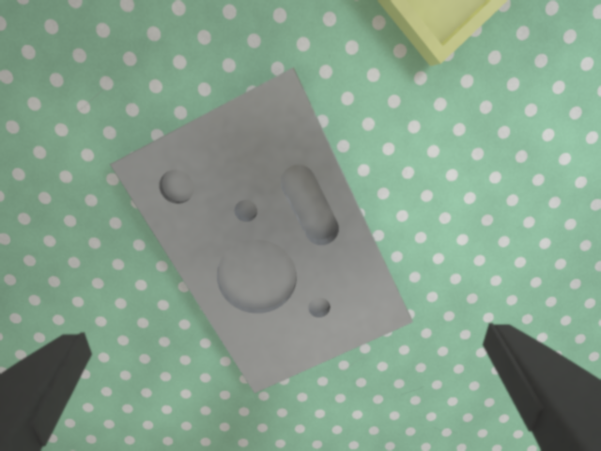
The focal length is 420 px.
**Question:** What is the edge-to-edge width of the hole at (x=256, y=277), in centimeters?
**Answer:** 4

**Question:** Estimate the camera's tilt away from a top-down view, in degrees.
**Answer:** 17

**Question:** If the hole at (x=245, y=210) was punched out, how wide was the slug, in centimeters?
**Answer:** 1

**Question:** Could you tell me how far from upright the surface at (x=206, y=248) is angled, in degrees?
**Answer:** 90

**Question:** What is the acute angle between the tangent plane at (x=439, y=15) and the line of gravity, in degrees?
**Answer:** 90

